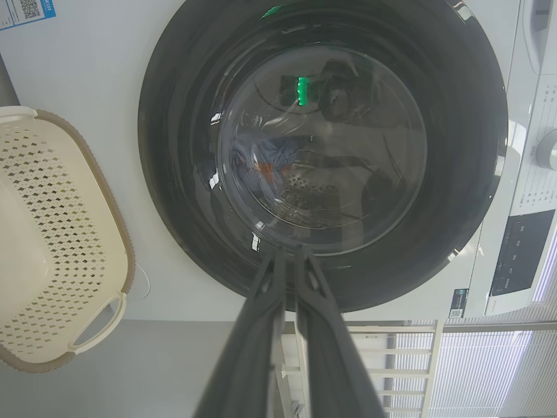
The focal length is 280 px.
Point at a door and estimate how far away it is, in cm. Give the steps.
Location: (448, 145)
Opposite edges: (140, 156), (496, 156)
Size in the image = 496 - 140 = 356 px
Actual size ≈ 46.9 cm
Distance = focal length * actual size / size in the image = 280 * 46.9 / 356 = 36.9 cm
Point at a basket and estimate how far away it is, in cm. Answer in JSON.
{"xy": [42, 191], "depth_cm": 42.4}
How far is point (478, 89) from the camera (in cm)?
32.0
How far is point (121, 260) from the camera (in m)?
0.473
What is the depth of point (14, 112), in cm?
29.1
